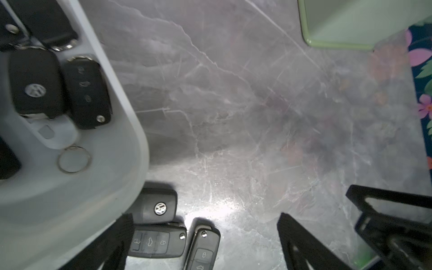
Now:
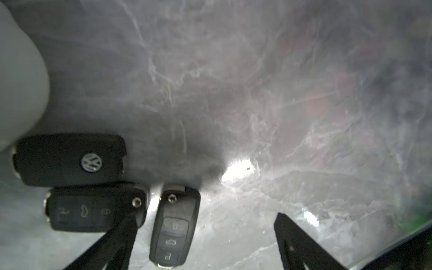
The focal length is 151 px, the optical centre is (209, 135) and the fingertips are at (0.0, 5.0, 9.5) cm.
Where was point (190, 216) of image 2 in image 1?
[214, 248]
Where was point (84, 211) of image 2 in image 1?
[150, 242]
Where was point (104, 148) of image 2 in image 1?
[168, 199]
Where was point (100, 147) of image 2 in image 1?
[166, 199]
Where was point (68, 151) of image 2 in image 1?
[148, 201]
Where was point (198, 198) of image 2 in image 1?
[219, 234]
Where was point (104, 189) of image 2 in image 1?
[163, 226]
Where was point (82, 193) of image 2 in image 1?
[150, 229]
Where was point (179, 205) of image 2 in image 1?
[208, 239]
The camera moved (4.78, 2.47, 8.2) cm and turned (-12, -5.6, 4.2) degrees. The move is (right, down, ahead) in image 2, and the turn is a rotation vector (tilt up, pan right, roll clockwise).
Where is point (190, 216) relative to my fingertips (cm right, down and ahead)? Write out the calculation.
Match in image 1: (214, 248)
Lens distortion: small
Corrected for the turn = (214, 248) rotated by (12, 5.6, -4.2) degrees = (234, 205)
Parallax in x = 234 - 190 = 44 px
Pixels from centre = 234 - 209 = 25 px
Depth = (focal length * move right - pixels from centre * move ahead) / parallax = (151 * 4.78 - 25 * 8.2) / 44 = (721.78 - 205) / 44 = 516.78 / 44 = 11.7 cm
Right of the camera ≈ -1.4 cm
Down from the camera ≈ 5.8 cm
Offset = (right, down, depth) - fingertips = (-1.4, 5.8, 11.7) - (0.0, 5.0, 9.5) = (-1.4, 0.8, 2.2) cm
Between the fingers? no
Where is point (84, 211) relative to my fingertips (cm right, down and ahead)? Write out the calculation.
Match in image 1: (150, 242)
Lens distortion: small
Corrected for the turn = (150, 242) rotated by (12, 5.6, -4.2) degrees = (178, 201)
Parallax in x = 178 - 84 = 94 px
Pixels from centre = 178 - 209 = -31 px
Depth = (focal length * move right - pixels from centre * move ahead) / parallax = (151 * 4.78 - (-31) * 8.2) / 94 = (721.78 - (-254.2)) / 94 = 975.98 / 94 = 10.4 cm
Right of the camera ≈ -8.6 cm
Down from the camera ≈ 4.9 cm
Offset = (right, down, depth) - fingertips = (-8.6, 4.9, 10.4) - (0.0, 5.0, 9.5) = (-8.6, -0.1, 0.9) cm
Between the fingers? no
